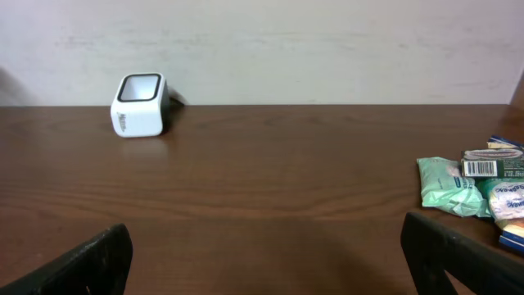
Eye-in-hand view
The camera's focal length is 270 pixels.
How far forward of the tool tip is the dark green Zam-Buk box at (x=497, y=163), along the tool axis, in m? 0.211m
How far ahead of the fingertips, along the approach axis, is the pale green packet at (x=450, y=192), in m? 0.193m
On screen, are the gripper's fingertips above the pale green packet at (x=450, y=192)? no
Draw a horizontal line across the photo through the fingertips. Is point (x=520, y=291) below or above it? below
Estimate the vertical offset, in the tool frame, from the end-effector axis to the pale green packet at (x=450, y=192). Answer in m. down by 0.110m
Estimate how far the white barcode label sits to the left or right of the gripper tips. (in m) right by 0.271m
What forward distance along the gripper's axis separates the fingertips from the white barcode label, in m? 0.215m
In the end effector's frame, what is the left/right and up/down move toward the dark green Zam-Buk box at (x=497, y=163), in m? right by 0.286m / down by 0.079m
